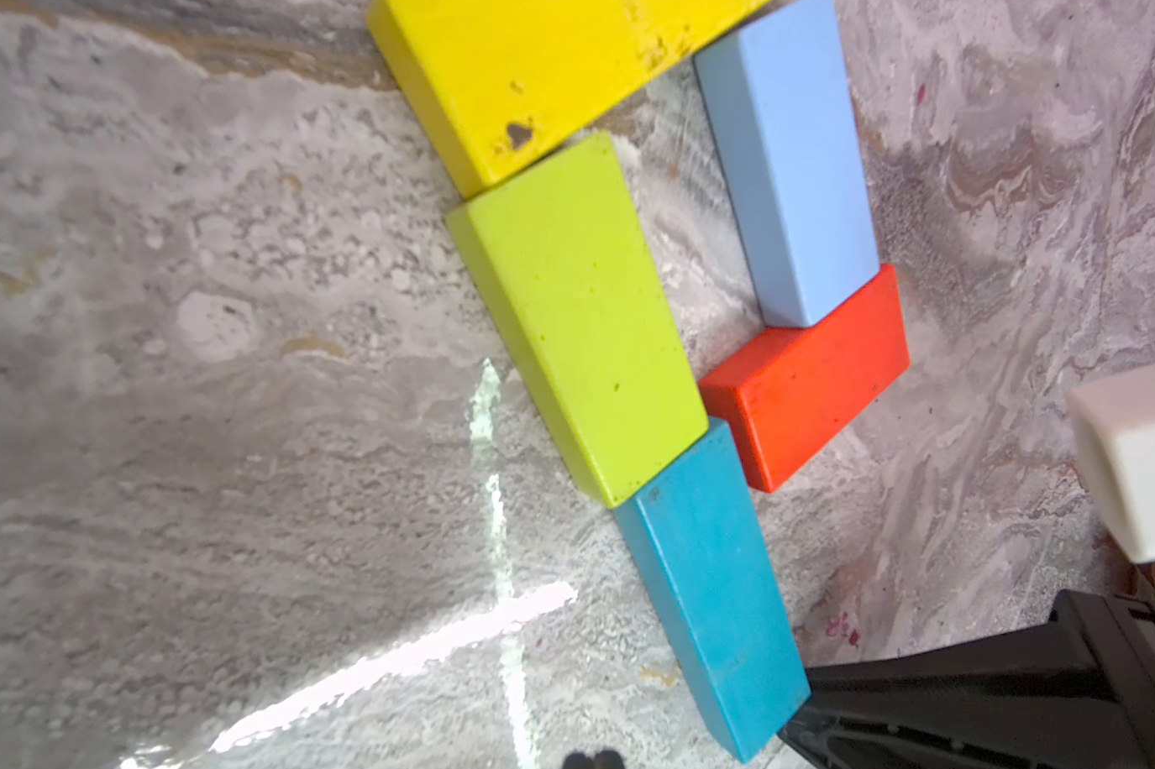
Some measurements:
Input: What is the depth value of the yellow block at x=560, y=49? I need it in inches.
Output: approximately 3.7 in
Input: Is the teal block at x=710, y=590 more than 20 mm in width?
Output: yes
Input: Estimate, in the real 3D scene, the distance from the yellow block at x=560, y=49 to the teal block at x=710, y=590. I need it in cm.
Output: approximately 10.7 cm
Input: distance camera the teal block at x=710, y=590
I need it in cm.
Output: approximately 13.6 cm
